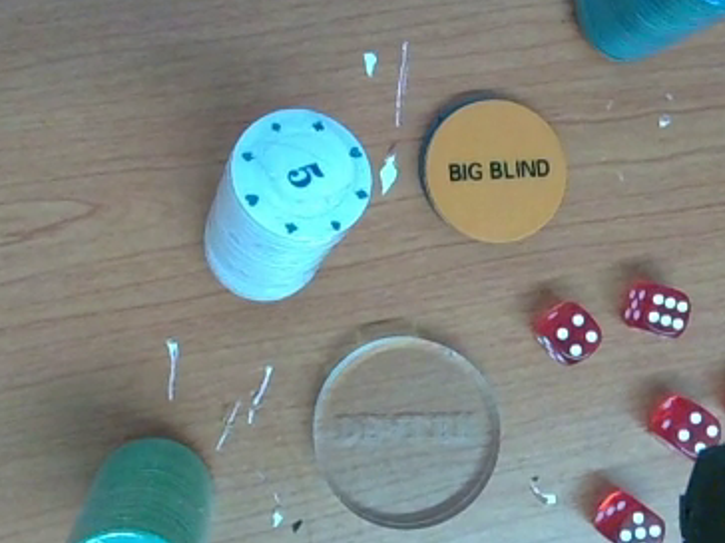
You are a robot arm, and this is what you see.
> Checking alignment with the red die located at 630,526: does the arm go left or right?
right
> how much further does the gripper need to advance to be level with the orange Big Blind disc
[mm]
approximately 172 millimetres
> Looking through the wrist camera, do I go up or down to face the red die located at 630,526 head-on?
down
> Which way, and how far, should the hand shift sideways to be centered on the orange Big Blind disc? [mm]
55 millimetres to the right
